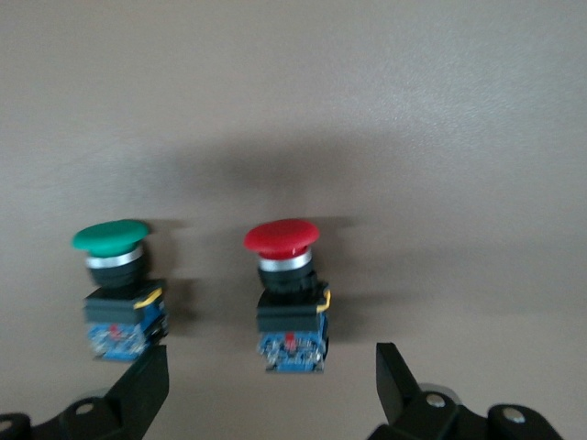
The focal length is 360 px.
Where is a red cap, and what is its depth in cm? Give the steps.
Position in the image: (282, 238)
Edge pixels: (245, 245), (318, 233)
Size in pixels = sqrt((318 - 245)^2 + (245 - 233)^2) = 74 px
Real size: about 3.9 cm
Distance from the camera = focal length * real size / size in pixels = 360 * 3.9 / 74 = 19.0 cm
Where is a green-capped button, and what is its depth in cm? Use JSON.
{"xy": [111, 238], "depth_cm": 19.3}
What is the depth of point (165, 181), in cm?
20.9
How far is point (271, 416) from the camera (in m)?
0.238
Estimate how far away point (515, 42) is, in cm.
16.4
